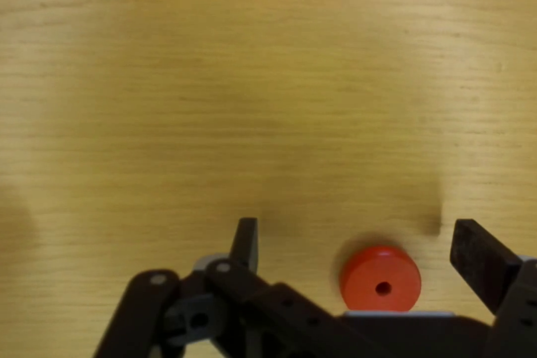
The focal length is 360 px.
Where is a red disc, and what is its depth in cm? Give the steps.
Location: (379, 281)
Endpoints: (340, 277), (420, 279)
Apparent span = sqrt((420 - 340)**2 + (279 - 277)**2) = 80 px
True span ~ 3.7 cm
Depth = focal length * true span / apparent span = 360 * 3.7 / 80 = 16.6 cm
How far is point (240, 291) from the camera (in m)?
0.102
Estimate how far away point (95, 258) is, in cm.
17.1
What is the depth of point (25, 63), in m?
0.145
